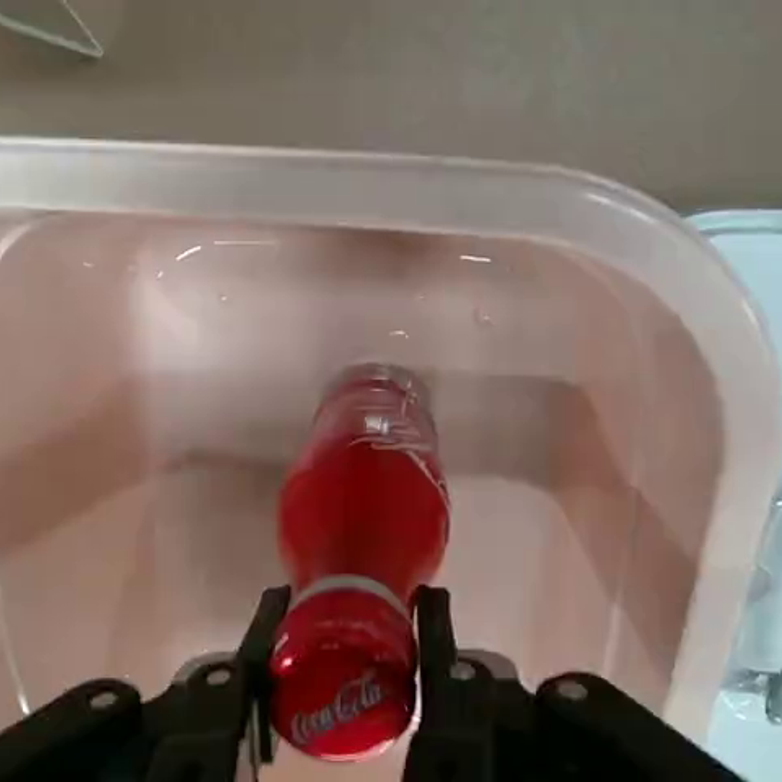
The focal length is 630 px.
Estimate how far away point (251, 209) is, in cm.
12.6
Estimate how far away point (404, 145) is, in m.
0.251
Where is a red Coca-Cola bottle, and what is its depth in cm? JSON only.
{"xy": [365, 489], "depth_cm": 17.3}
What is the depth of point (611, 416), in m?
0.240
